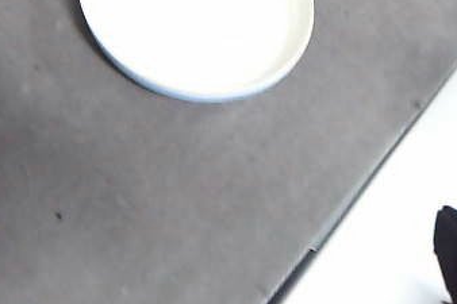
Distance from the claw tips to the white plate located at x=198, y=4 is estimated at 43 cm.
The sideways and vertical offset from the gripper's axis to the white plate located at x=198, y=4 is 1 cm to the left and 6 cm down.
